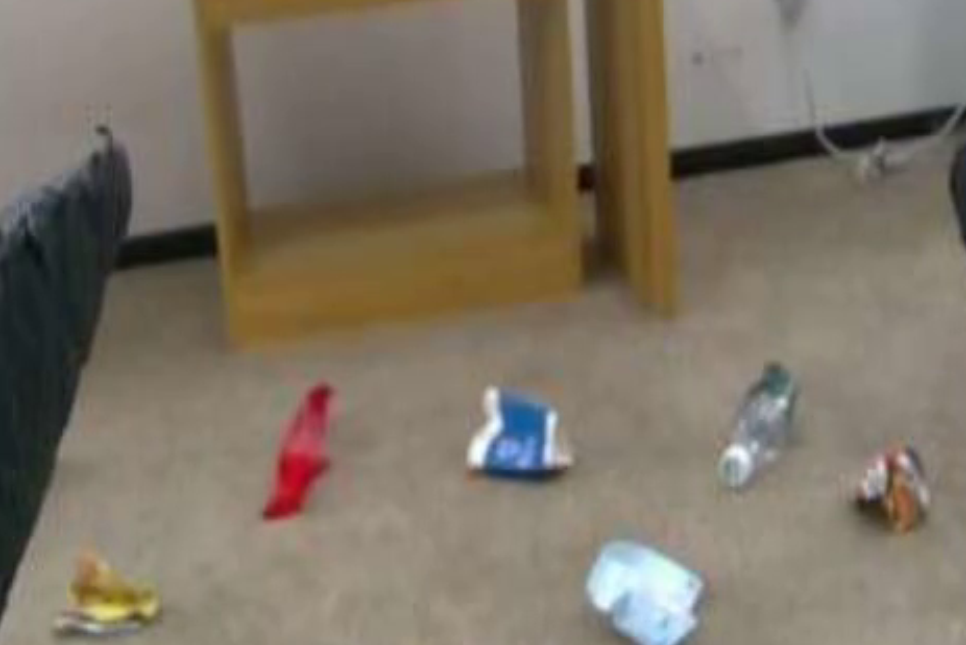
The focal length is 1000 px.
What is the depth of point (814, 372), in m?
1.31
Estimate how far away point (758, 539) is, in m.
1.01
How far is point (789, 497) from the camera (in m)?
1.07
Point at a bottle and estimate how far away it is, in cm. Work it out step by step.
Position in the image: (766, 422)
Endpoints: (741, 486), (786, 369)
Size in the image = sqrt((786 - 741)^2 + (486 - 369)^2) = 125 px
Real size ≈ 13.9 cm
Distance = focal length * real size / size in the image = 1000 * 13.9 / 125 = 111.2 cm
